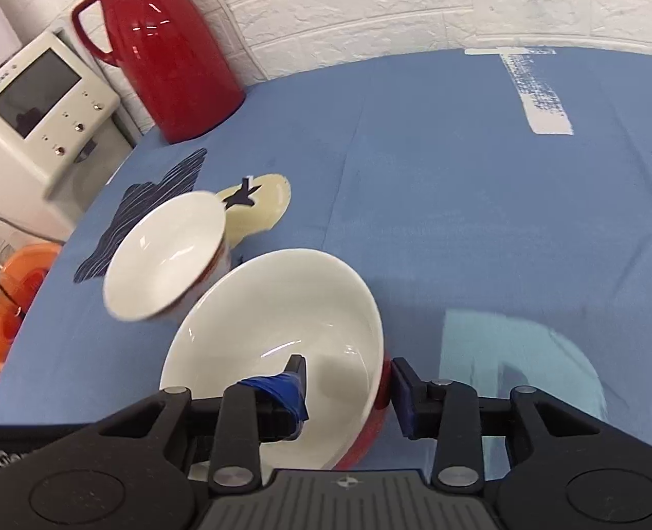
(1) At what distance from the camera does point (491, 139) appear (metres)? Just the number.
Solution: 0.291
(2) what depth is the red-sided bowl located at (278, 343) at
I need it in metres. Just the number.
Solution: 0.171
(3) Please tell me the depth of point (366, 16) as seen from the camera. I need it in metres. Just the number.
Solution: 0.418
